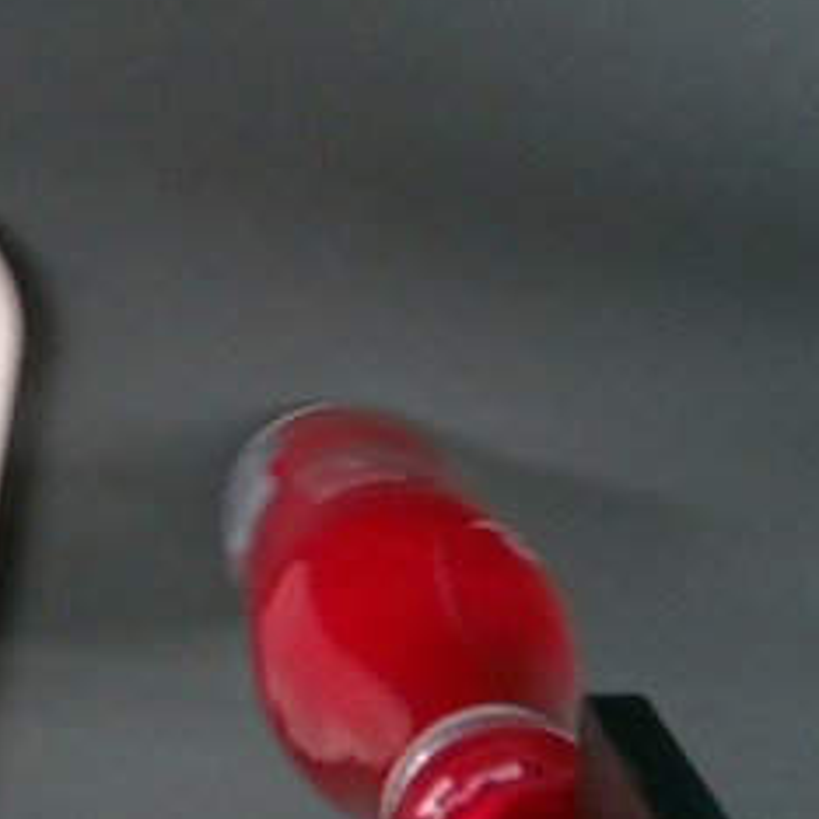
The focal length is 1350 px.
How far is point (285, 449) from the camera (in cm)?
29.1
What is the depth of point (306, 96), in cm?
31.9
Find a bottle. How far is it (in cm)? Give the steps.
Position in the image: (404, 621)
Edges: (282, 742), (576, 678)
Size in the image = √((576 − 282)² + (742 − 678)²) = 301 px
Physical size ≈ 4.3 cm
Distance from the camera = focal length × physical size ÷ size in the image = 1350 × 4.3 ÷ 301 = 19.3 cm
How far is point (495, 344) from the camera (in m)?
0.323
